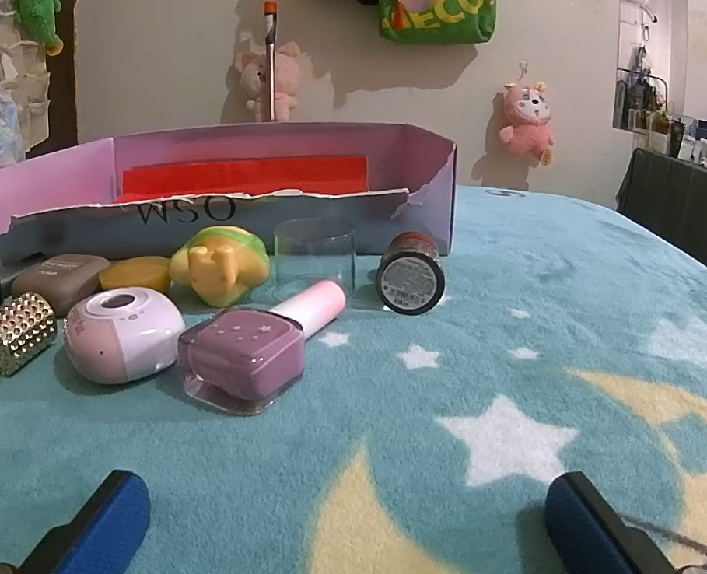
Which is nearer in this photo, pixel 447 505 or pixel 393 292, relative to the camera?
pixel 447 505

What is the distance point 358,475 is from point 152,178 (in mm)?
424

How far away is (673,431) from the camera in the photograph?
128 mm

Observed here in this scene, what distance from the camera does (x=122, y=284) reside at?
0.660 feet

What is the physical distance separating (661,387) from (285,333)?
140 millimetres

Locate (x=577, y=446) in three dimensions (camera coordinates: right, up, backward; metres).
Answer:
(0.067, -0.046, -0.126)

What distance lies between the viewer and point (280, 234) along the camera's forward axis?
211mm

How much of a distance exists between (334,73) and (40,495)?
1.38 meters

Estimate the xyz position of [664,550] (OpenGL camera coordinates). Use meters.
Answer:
(0.078, -0.063, -0.086)

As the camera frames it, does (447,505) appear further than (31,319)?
No

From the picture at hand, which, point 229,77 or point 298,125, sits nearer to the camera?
point 298,125

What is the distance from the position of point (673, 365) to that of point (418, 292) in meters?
0.12

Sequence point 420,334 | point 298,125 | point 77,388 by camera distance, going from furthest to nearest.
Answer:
point 298,125 > point 420,334 > point 77,388

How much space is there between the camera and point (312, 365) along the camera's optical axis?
0.17 metres

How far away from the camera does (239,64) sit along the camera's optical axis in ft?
4.14

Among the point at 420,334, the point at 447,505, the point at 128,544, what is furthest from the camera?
the point at 420,334

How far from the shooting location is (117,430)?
0.426 ft

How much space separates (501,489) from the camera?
111 millimetres

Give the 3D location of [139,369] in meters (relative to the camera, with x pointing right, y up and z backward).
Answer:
(-0.072, -0.027, -0.148)

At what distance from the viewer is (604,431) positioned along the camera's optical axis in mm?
131

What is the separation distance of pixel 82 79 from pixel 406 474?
64.65 inches

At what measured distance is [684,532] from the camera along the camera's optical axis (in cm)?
9.0

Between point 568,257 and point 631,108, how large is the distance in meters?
1.40
